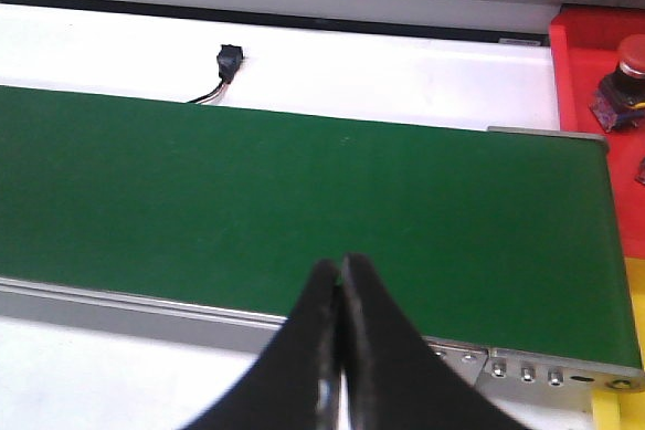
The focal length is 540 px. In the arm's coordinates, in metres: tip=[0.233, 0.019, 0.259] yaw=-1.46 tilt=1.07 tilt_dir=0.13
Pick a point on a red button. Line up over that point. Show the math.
Red button: pixel (644, 53)
Going straight down, the gripper lands: below the picture
Gap right in the picture ≈ 0.217 m
Gap up in the picture ≈ 0.266 m
Picture right, in the arm's axes = (cos(yaw), sin(yaw)) = (cos(-1.46), sin(-1.46)) = (0.111, -0.994)
Picture up, in the arm's axes = (-sin(yaw), cos(yaw)) = (0.994, 0.111)
Move = gap right × picture right + gap up × picture up = 0.217 × (0.111, -0.994) + 0.266 × (0.994, 0.111) = (0.288, -0.186) m
New position = tip + move = (0.233, 0.019) + (0.288, -0.186) = (0.521, -0.167) m
Length of the move = √(0.288² + (-0.186)²) = 0.343 m
Lined up to begin with (within 0.02 m)? 0.343 ≥ 0.02, so no
